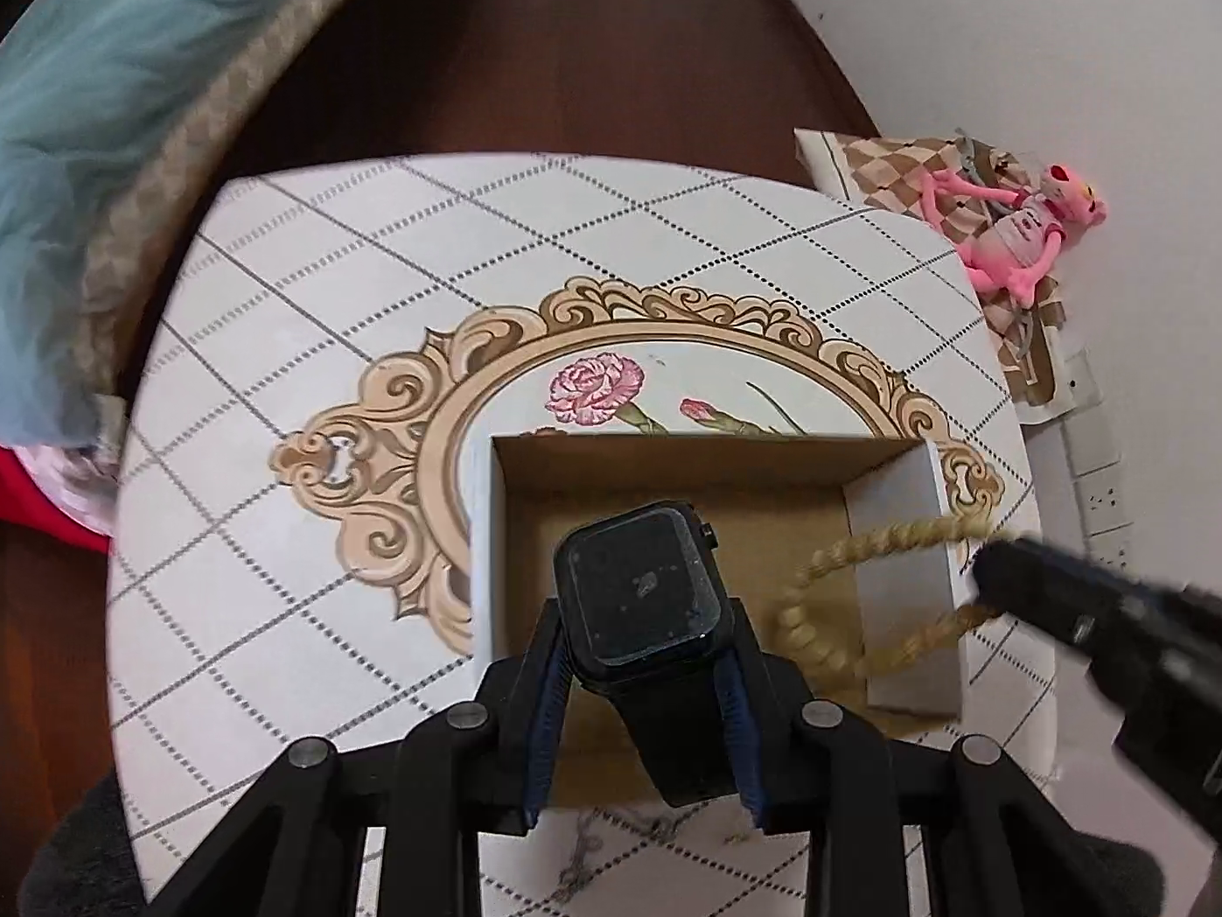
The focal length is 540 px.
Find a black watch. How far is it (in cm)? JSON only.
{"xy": [642, 598], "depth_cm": 10.3}
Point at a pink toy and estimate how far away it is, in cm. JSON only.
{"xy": [1016, 251], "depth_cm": 57.0}
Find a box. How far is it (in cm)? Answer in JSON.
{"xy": [778, 500], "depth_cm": 25.3}
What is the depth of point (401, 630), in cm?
20.8
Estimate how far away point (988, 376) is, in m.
0.317
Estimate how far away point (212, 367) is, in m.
0.221
